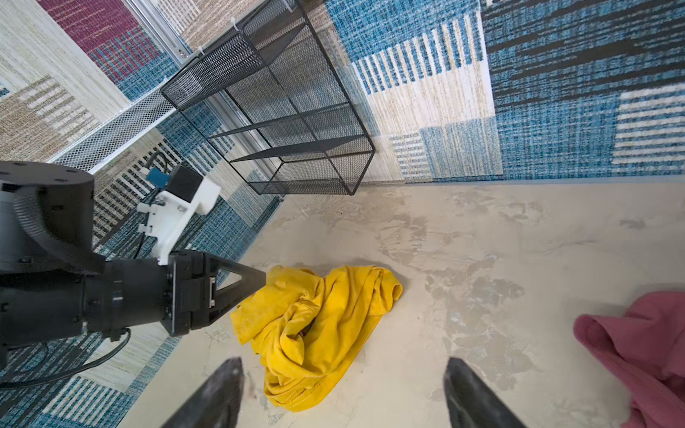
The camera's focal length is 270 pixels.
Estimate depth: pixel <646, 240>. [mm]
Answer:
It's 320 mm away.
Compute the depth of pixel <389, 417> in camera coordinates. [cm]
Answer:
Maybe 32.9 cm.
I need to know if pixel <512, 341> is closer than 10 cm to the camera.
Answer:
No.
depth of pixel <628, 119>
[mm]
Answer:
About 359 mm from the camera.
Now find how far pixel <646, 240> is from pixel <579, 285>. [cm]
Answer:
Approximately 9.0 cm.
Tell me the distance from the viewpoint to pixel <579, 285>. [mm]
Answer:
I'd estimate 322 mm.
